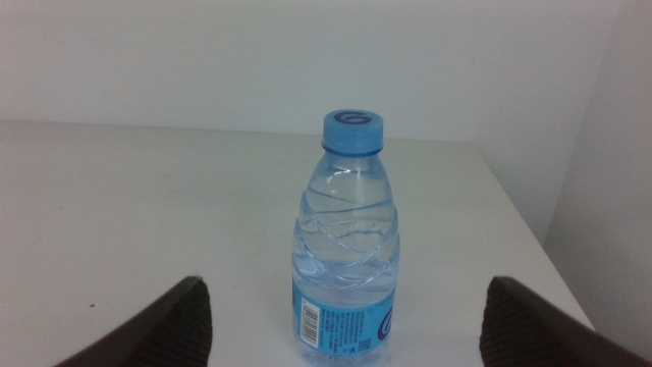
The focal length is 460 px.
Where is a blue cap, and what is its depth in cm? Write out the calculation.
Pixel: (351, 125)
Edges: (323, 133), (382, 133)
Size in pixels = 382 - 323 = 59 px
Physical size ≈ 3.0 cm
Depth = focal length · physical size / size in pixels = 460 · 3.0 / 59 = 23.4 cm
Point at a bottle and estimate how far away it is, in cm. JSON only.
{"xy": [344, 255], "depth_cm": 24.4}
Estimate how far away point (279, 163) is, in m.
0.56
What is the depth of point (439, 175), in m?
0.55
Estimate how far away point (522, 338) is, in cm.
9.7
